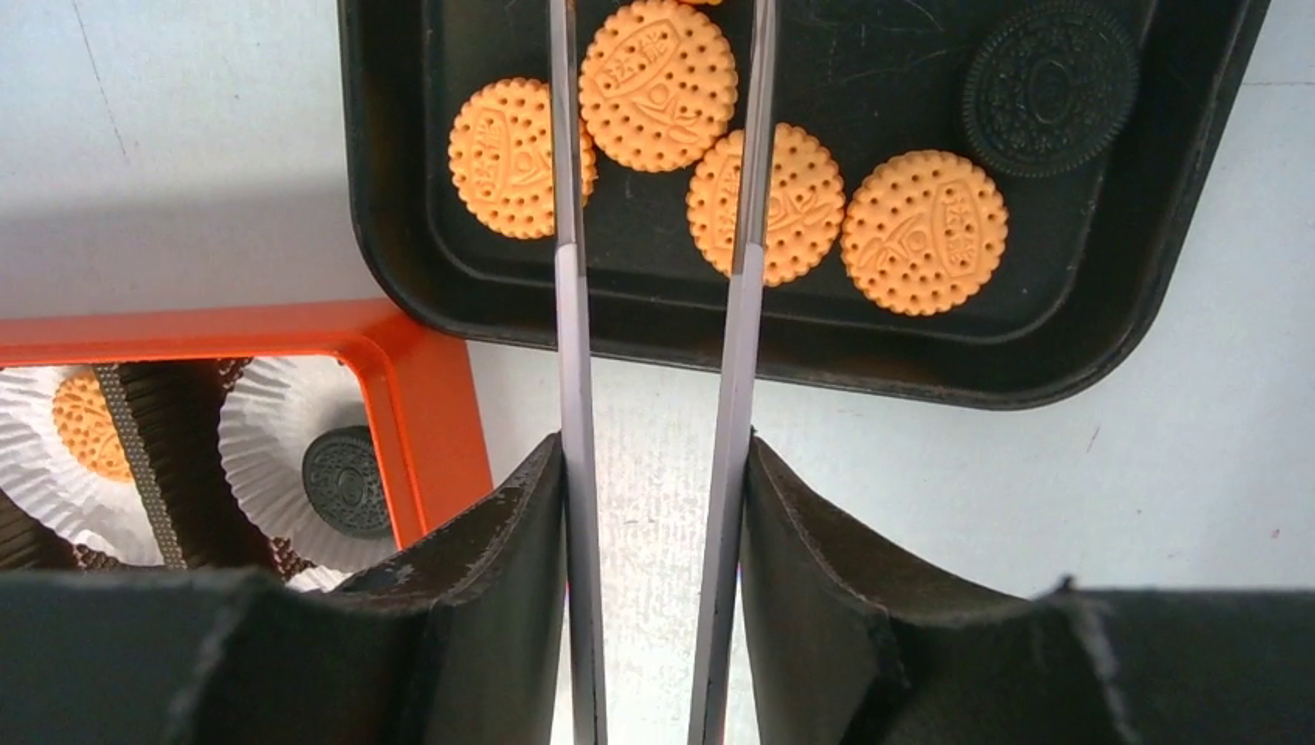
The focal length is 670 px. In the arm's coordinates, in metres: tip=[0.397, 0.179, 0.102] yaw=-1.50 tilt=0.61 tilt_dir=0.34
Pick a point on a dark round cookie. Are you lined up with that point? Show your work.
Dark round cookie: pixel (1052, 73)
Spot straight below the gripper: (693, 365)
Offset right in the image ≈ 0.094 m
Offset up in the image ≈ 0.085 m
Image right, in the arm's axes = (cos(yaw), sin(yaw)) = (cos(-1.50), sin(-1.50)) = (0.071, -0.997)
Image up, in the arm's axes = (-sin(yaw), cos(yaw)) = (0.997, 0.071)
Move = offset right × image right + offset up × image up = 0.094 × (0.071, -0.997) + 0.085 × (0.997, 0.071) = (0.091, -0.088) m
Target = tip + move = (0.397, 0.179) + (0.091, -0.088) = (0.488, 0.091) m
Length of the move = √(0.091² + (-0.088)²) = 0.127 m
Lined up (within 0.02 m)? 0.127 ≥ 0.02, so no
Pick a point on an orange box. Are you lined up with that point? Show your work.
Orange box: pixel (408, 363)
Spot straight below the gripper: (693, 365)
Offset right in the image ≈ -0.087 m
Offset up in the image ≈ 0.000 m
Image right, in the arm's axes = (cos(yaw), sin(yaw)) = (cos(-1.50), sin(-1.50)) = (0.071, -0.997)
Image up, in the arm's axes = (-sin(yaw), cos(yaw)) = (0.997, 0.071)
Move = offset right × image right + offset up × image up = -0.087 × (0.071, -0.997) + 0.000 × (0.997, 0.071) = (-0.006, 0.087) m
Target = tip + move = (0.397, 0.179) + (-0.006, 0.087) = (0.391, 0.266) m
Length of the move = √((-0.006)² + 0.087²) = 0.087 m
Lined up (within 0.02 m)? 0.087 ≥ 0.02, so no
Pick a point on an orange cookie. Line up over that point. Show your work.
Orange cookie: pixel (929, 216)
Spot straight below the gripper: (693, 365)
Offset right in the image ≈ 0.067 m
Offset up in the image ≈ 0.046 m
Image right, in the arm's axes = (cos(yaw), sin(yaw)) = (cos(-1.50), sin(-1.50)) = (0.071, -0.997)
Image up, in the arm's axes = (-sin(yaw), cos(yaw)) = (0.997, 0.071)
Move = offset right × image right + offset up × image up = 0.067 × (0.071, -0.997) + 0.046 × (0.997, 0.071) = (0.051, -0.064) m
Target = tip + move = (0.397, 0.179) + (0.051, -0.064) = (0.448, 0.115) m
Length of the move = √(0.051² + (-0.064)²) = 0.082 m
Lined up before the move (within 0.02 m)? 0.082 ≥ 0.02, so no
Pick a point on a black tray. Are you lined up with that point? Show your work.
Black tray: pixel (1028, 342)
Spot straight below the gripper: (693, 365)
Offset right in the image ≈ 0.103 m
Offset up in the image ≈ 0.008 m
Image right, in the arm's axes = (cos(yaw), sin(yaw)) = (cos(-1.50), sin(-1.50)) = (0.071, -0.997)
Image up, in the arm's axes = (-sin(yaw), cos(yaw)) = (0.997, 0.071)
Move = offset right × image right + offset up × image up = 0.103 × (0.071, -0.997) + 0.008 × (0.997, 0.071) = (0.015, -0.102) m
Target = tip + move = (0.397, 0.179) + (0.015, -0.102) = (0.412, 0.077) m
Length of the move = √(0.015² + (-0.102)²) = 0.103 m
Lined up (within 0.02 m)? 0.103 ≥ 0.02, so no
